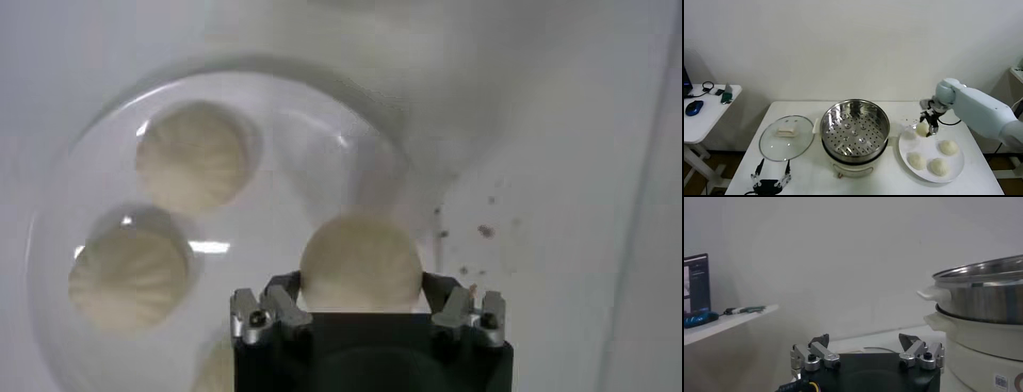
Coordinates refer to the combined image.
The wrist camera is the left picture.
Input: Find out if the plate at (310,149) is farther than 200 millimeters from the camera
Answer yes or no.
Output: Yes
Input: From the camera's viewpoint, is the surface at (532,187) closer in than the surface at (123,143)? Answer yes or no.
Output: No
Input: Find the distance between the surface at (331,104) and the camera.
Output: 274 millimeters, roughly.
